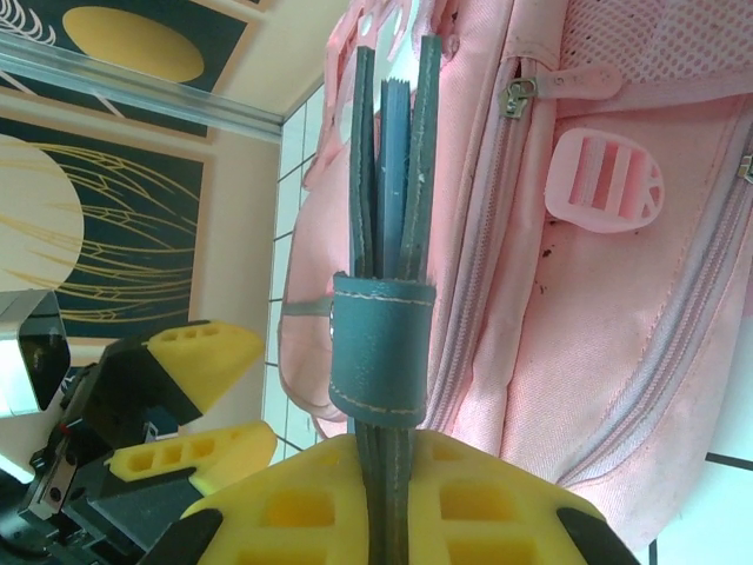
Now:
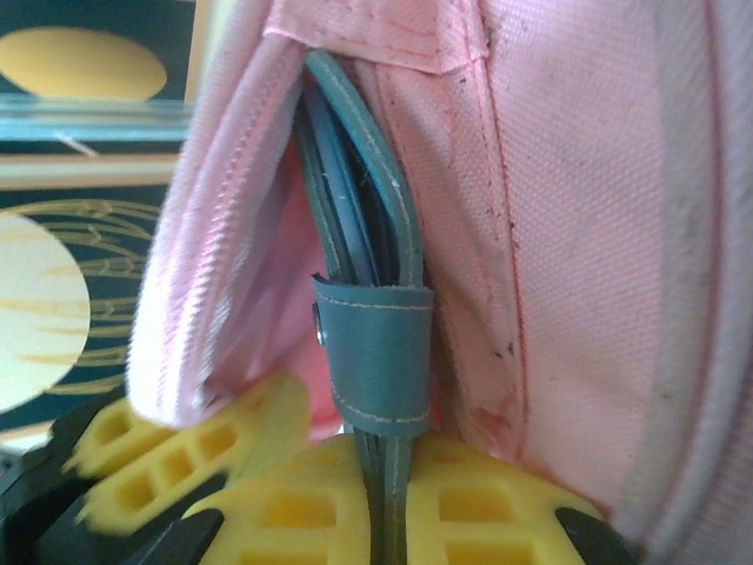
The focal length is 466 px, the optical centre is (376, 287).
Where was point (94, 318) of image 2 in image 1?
[83, 254]
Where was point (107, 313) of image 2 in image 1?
[96, 253]
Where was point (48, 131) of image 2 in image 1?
[86, 85]
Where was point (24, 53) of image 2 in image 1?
[91, 21]
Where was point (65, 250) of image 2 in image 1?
[73, 189]
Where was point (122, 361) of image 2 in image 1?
[98, 298]
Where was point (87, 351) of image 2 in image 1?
[70, 281]
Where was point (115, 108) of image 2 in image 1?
[150, 83]
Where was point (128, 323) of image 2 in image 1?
[112, 266]
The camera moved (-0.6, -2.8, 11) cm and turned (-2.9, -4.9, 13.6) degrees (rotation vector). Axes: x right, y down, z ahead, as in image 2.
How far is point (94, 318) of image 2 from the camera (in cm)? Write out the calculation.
Same point in image 1: (83, 254)
Lens distortion: small
Without the rotation = (83, 254) rotated by (2.9, 4.9, -13.6) degrees = (133, 295)
Shift in x = 133 - 94 = 39 px
Pixels from centre = 133 - 376 = -243 px
Depth = (focal length * move right - pixels from centre * move ahead) / shift = (466 * (-0.6) - (-243) * 11) / 39 = (-279.6 - (-2673)) / 39 = 2393.4 / 39 = 61.4 cm
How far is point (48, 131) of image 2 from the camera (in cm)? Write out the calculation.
Same point in image 1: (86, 85)
Lens distortion: small
Without the rotation = (86, 85) rotated by (2.9, 4.9, -13.6) degrees = (94, 136)
Shift in x = 94 - 48 = 46 px
Pixels from centre = 94 - 376 = -282 px
Depth = (focal length * move right - pixels from centre * move ahead) / shift = (466 * (-0.6) - (-282) * 11) / 46 = (-279.6 - (-3102)) / 46 = 2822.4 / 46 = 61.4 cm
